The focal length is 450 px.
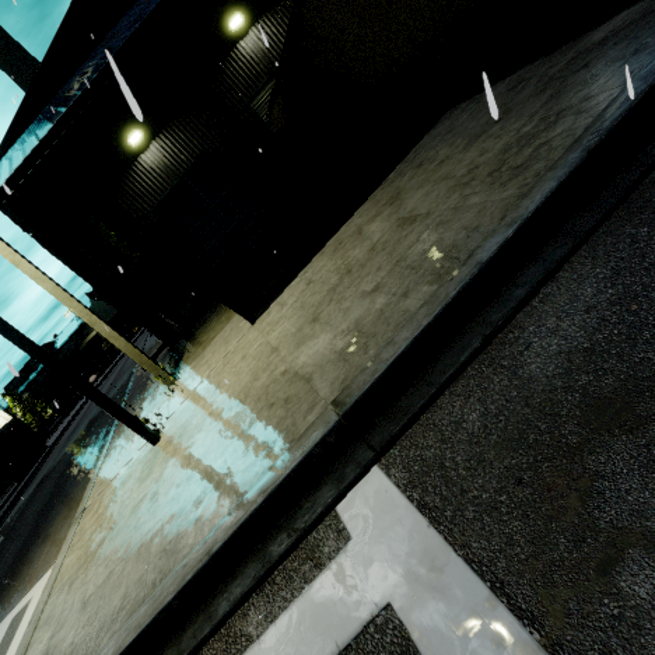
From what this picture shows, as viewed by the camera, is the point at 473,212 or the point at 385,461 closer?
the point at 385,461

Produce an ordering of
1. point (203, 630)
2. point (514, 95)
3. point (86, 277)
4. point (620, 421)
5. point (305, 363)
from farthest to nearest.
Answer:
point (86, 277), point (514, 95), point (305, 363), point (203, 630), point (620, 421)

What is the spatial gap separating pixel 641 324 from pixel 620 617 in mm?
1585

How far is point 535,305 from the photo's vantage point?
11.3 ft

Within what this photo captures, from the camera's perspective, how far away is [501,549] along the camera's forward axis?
219cm

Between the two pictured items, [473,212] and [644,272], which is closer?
[644,272]

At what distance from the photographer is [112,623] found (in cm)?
388

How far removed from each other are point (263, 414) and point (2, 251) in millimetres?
8215

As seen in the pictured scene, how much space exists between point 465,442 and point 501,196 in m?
2.66

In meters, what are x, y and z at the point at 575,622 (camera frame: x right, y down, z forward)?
(0.97, 1.17, 1.76)

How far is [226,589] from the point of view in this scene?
3.36 metres

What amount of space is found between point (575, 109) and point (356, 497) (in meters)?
4.21

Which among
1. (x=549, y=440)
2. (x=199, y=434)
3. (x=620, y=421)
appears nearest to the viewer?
(x=620, y=421)

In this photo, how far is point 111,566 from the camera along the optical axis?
16.3 feet

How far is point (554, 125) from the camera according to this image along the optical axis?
4.87 metres

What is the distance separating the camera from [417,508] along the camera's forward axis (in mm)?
2742

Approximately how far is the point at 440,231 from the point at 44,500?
17988 millimetres

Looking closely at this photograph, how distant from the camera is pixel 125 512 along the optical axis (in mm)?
6100

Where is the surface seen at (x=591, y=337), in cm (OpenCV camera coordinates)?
(154, 8, 283)

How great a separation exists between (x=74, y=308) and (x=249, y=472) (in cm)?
794

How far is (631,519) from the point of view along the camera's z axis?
192 centimetres

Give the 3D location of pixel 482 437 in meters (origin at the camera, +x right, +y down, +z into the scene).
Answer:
(0.94, 0.70, 2.83)

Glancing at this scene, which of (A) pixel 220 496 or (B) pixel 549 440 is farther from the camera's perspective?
(A) pixel 220 496
